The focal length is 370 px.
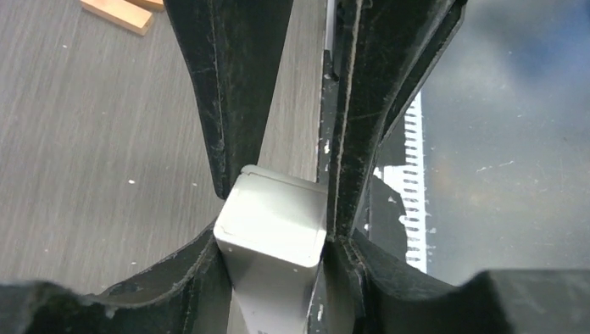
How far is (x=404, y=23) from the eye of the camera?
0.217ft

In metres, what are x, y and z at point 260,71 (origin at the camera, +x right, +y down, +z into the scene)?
(-0.010, -0.027, 0.105)

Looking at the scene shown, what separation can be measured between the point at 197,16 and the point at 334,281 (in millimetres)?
84

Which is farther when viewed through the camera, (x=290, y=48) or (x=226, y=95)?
(x=290, y=48)

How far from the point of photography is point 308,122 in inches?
16.81

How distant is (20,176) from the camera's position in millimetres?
347

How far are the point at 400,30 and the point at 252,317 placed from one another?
0.122m

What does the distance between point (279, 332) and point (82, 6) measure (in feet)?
1.412

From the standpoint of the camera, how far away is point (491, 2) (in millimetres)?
549

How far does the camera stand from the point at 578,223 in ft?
1.496

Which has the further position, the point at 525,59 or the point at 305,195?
the point at 525,59

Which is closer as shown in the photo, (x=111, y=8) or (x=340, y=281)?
(x=340, y=281)

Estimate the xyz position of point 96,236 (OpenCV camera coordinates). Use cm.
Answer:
(-18.9, 6.6, 34.4)

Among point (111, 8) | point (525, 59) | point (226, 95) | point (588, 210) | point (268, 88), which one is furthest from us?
point (525, 59)

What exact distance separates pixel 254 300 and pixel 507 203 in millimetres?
416

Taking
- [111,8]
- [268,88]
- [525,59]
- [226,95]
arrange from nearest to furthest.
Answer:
1. [226,95]
2. [268,88]
3. [111,8]
4. [525,59]

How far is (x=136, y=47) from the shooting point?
0.413m

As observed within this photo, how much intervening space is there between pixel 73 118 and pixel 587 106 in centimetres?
66.1

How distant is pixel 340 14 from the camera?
477 millimetres

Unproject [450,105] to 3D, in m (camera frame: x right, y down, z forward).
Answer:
(0.200, -0.079, 0.473)

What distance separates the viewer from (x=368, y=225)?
1.309 feet

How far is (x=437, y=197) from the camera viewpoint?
42.7 cm

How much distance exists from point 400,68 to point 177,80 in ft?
1.248
